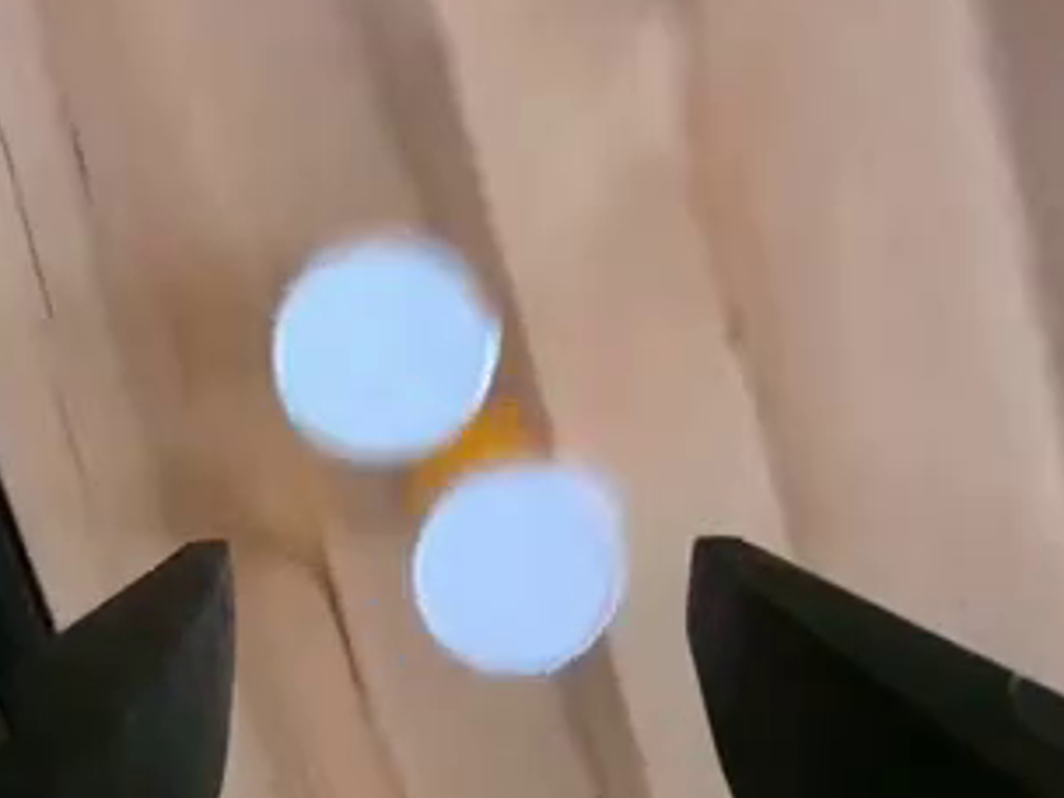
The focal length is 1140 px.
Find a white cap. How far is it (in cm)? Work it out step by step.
Location: (516, 558)
Edge pixels: (518, 463), (518, 673)
Span in the image = 673 - 463 = 210 px
Actual span ≈ 2.6 cm
Distance = focal length × actual span / span in the image = 1140 × 2.6 / 210 = 14.1 cm
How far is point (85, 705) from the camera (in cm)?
7.1
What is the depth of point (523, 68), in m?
0.185
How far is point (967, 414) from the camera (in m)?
0.199
